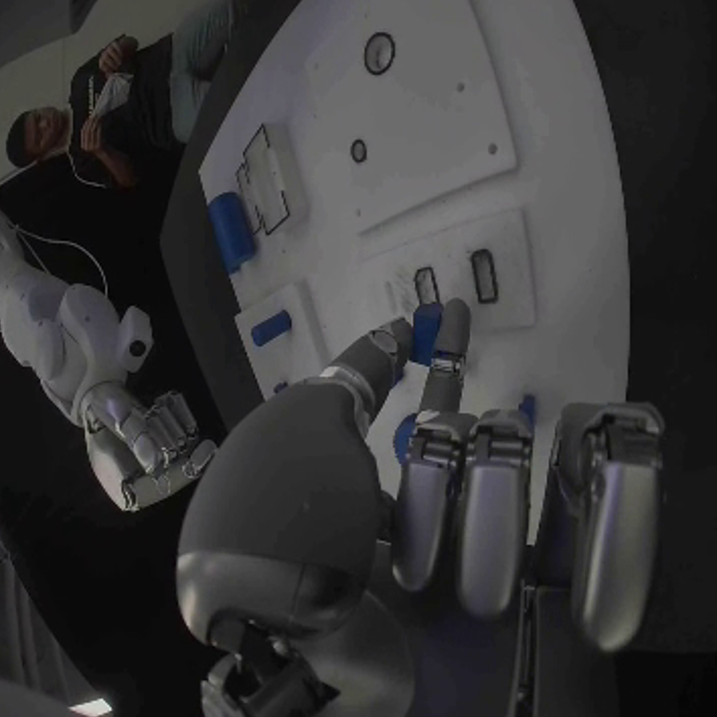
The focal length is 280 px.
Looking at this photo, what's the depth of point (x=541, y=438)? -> around 0.145 metres
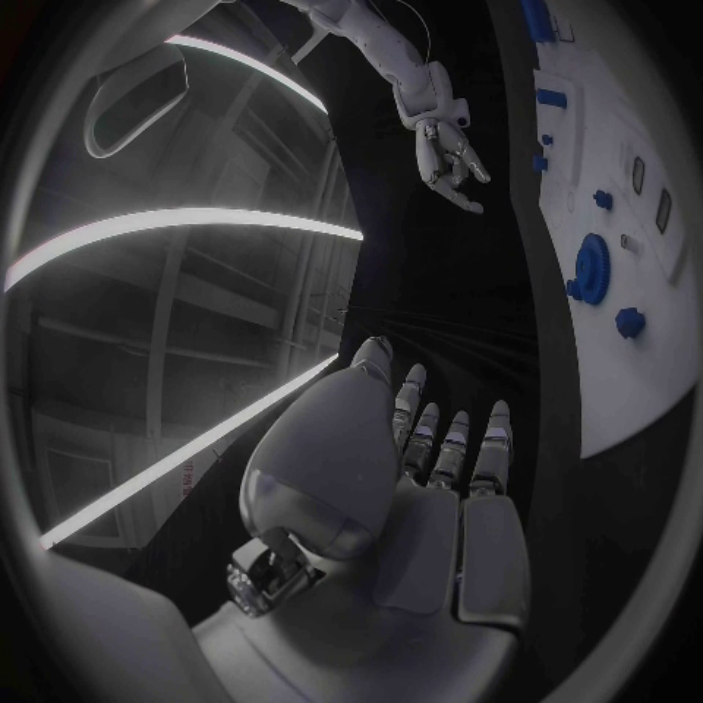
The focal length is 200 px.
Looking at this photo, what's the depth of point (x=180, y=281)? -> around 1.460 metres
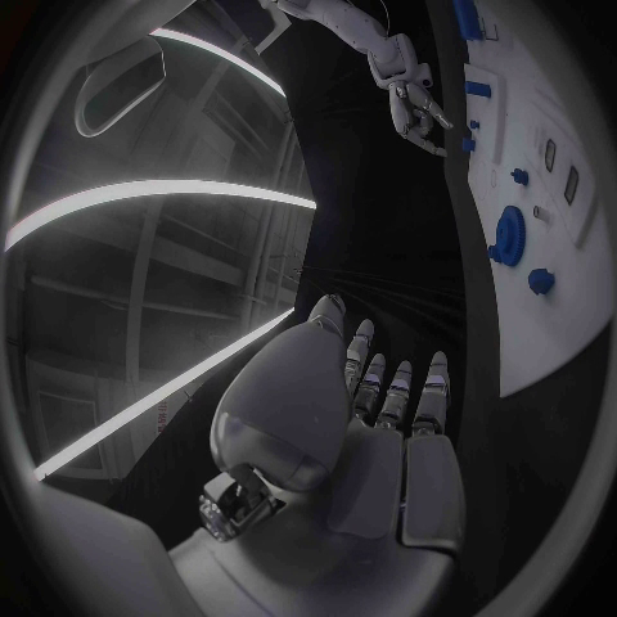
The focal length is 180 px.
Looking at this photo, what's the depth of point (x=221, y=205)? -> around 2.148 metres
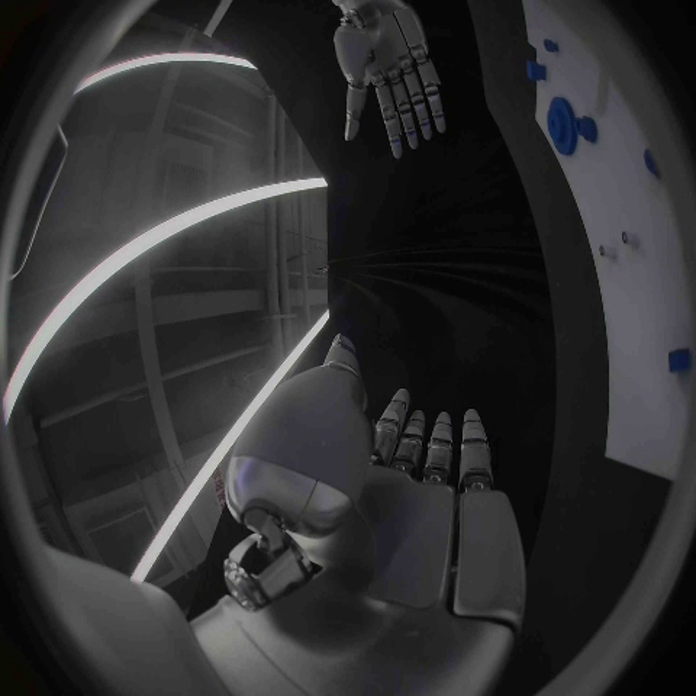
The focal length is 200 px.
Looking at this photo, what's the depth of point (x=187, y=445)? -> around 1.781 metres
